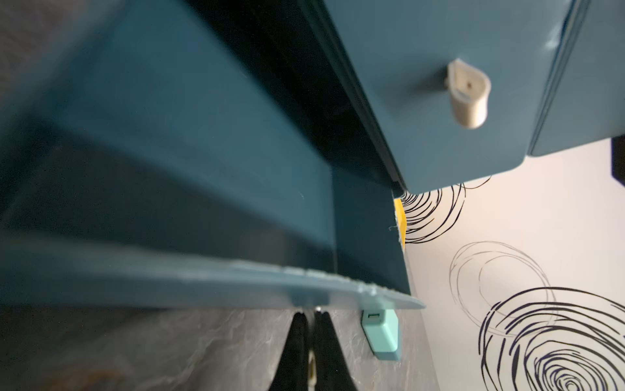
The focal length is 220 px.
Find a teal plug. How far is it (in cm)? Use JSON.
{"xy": [381, 322], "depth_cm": 21.1}
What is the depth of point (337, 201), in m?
0.186
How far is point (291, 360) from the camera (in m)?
0.066
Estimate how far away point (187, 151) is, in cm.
8.2
